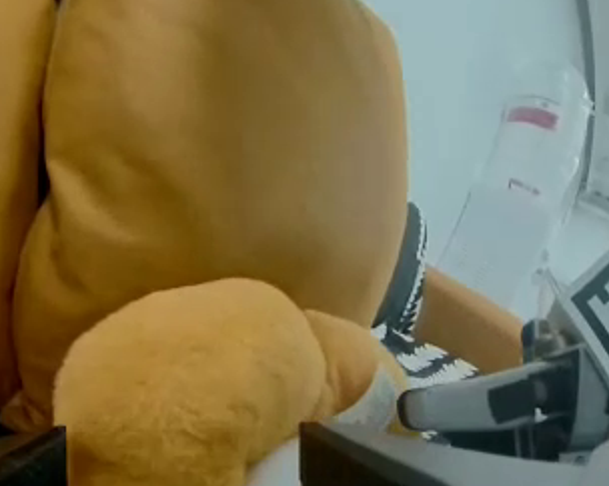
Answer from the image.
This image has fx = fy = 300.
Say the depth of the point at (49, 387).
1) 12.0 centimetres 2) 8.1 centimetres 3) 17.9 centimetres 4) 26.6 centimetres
1
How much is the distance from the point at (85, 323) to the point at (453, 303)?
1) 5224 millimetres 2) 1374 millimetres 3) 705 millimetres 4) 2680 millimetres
3
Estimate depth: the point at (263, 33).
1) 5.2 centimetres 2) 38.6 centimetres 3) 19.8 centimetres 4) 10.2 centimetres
3
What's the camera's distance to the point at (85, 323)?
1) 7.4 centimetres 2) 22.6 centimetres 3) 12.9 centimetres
3
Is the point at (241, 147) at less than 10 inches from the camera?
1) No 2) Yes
2
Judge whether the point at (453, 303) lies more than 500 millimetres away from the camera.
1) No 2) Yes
2
